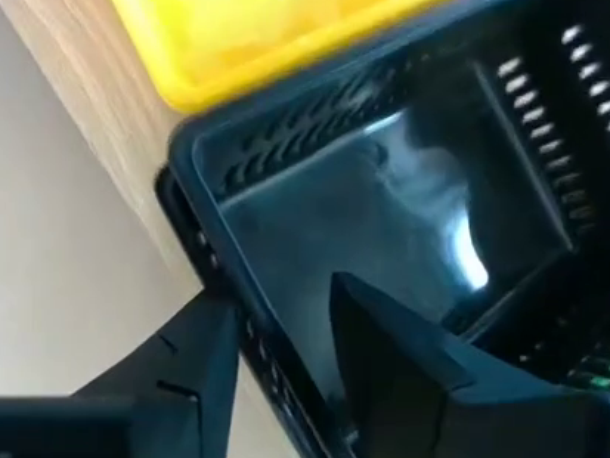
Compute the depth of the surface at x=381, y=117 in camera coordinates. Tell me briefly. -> The surface at x=381, y=117 is at a depth of 18.6 centimetres.
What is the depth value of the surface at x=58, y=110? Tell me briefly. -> The surface at x=58, y=110 appears at a camera distance of 20.7 centimetres.
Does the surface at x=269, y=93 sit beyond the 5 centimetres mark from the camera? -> yes
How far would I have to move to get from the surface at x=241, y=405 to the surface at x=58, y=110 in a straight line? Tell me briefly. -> A string stretched from the surface at x=241, y=405 to the surface at x=58, y=110 would measure 16.1 centimetres.
